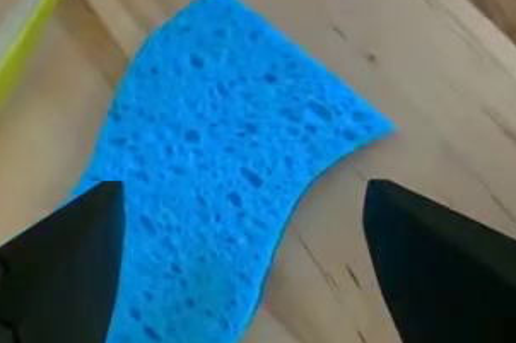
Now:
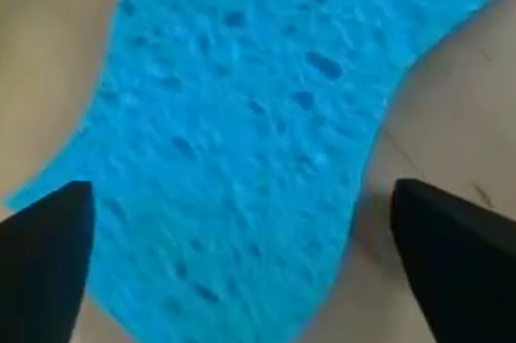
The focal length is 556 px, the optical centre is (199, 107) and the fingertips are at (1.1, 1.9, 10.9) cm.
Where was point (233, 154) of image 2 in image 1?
[181, 232]
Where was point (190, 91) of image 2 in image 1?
[155, 183]
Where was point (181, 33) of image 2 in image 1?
[153, 140]
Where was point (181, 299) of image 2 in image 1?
[132, 336]
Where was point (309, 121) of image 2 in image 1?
[237, 214]
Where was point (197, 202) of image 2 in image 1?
[152, 264]
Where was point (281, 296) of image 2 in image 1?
[206, 339]
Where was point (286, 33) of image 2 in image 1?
[226, 151]
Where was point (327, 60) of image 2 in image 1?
[253, 173]
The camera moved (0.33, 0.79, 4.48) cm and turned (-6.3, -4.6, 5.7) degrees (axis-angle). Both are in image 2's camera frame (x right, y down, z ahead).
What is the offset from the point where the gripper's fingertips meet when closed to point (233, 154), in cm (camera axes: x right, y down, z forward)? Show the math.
In image 1: (181, 232)
Lens distortion: small, but the point shifts too little to triangulate reliably
Depth by eye ≈ 10.9 cm
Right of the camera = (x - centre x) · depth / focal length = (233 - 199) · 10.9 / 556 = 0.7 cm
Down from the camera = (y - centre y) · depth / focal length = (154 - 107) · 10.9 / 556 = 0.9 cm
From the fingertips = (right, down, depth) - fingertips = (0.7, 0.9, 10.9) - (1.1, 1.9, 10.9) = (-0.4, -1.0, 0.0) cm
Would closing now pinch that exact spot? yes
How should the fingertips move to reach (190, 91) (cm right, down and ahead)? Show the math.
In image 1: (155, 183)
Lens distortion: small
Corrected for the turn = (155, 183) rotated by (6.3, 4.6, -5.7) degrees = (205, 123)
Parallax in y = 123 - 91 = 32 px
Pixels from centre = 123 - 107 = 16 px
Depth = (focal length · move down - pixels from centre · move ahead) / parallax = (556 · 0.79 - 16 · 4.48) / 32 = (439.24 - 71.68) / 32 = 367.56 / 32 = 11.5 cm
Right of the camera = (x - centre x) · depth / focal length = (190 - 199) · 11.5 / 556 = -0.2 cm
Down from the camera = (y - centre y) · depth / focal length = (91 - 107) · 11.5 / 556 = -0.3 cm
From the fingertips = (right, down, depth) - fingertips = (-0.2, -0.3, 11.5) - (1.1, 1.9, 10.9) = (-1.3, -2.2, 0.6) cm
Would closing now pinch that exact spot? no
